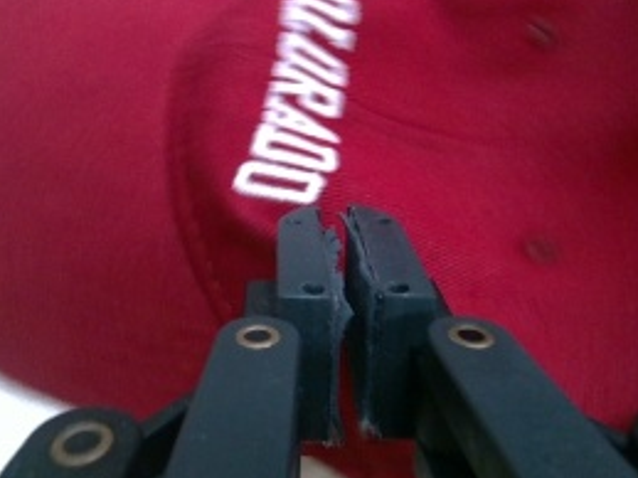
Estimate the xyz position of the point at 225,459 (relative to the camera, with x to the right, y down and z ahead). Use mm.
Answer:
(-9, 22, 52)

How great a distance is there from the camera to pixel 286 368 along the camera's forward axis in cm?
6.6

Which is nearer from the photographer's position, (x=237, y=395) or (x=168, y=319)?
(x=237, y=395)

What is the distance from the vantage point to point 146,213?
118 mm

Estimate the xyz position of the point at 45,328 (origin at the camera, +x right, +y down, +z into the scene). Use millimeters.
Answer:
(-58, 19, 110)

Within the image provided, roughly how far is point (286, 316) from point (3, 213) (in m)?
0.08

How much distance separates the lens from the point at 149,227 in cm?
11.8

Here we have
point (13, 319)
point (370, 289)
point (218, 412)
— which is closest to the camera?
point (218, 412)

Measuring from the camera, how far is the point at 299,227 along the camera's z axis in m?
0.10

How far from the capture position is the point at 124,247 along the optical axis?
0.12 m

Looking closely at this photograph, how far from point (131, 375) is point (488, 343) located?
2.82 inches

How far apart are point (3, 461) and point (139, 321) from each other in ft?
0.15

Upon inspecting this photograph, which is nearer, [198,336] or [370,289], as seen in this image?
[370,289]

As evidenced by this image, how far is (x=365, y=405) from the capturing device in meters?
0.08

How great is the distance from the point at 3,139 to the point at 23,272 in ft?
0.12

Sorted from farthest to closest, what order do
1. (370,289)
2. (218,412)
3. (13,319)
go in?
(13,319)
(370,289)
(218,412)

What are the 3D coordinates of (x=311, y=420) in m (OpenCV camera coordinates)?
(-0.001, 0.028, 0.083)

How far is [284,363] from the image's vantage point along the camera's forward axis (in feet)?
0.22

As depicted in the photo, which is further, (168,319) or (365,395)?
(168,319)

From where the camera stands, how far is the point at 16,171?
0.12m

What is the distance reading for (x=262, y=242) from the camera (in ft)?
0.38

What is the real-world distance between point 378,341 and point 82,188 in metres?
0.08
